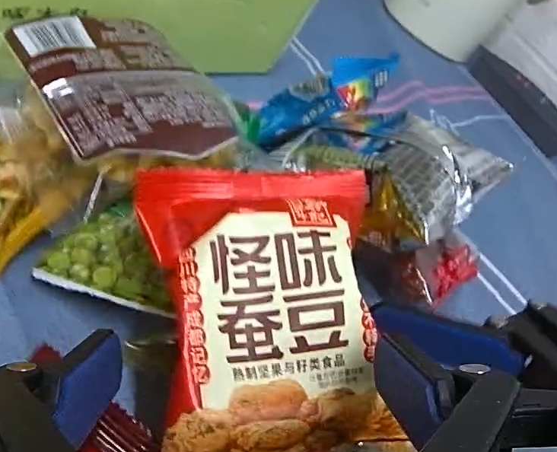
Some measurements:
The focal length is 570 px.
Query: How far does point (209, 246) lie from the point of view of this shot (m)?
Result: 0.161 meters
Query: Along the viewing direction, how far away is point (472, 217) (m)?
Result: 0.414 meters
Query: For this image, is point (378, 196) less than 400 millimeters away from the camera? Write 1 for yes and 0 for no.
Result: 1
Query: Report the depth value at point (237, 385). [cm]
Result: 14.8 centimeters
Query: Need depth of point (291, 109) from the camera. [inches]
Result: 11.5 inches
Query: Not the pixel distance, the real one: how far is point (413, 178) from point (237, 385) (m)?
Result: 0.134 meters
